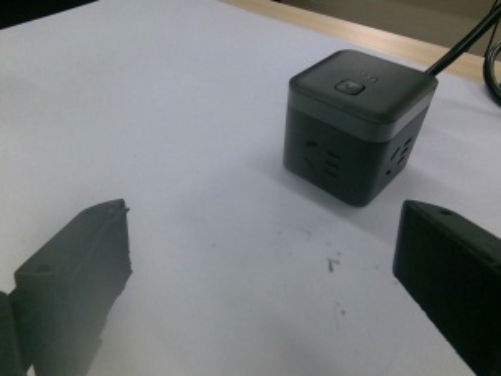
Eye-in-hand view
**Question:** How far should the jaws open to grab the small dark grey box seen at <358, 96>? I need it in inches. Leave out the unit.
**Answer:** 2.9

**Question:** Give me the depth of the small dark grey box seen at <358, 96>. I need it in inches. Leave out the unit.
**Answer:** 6.7

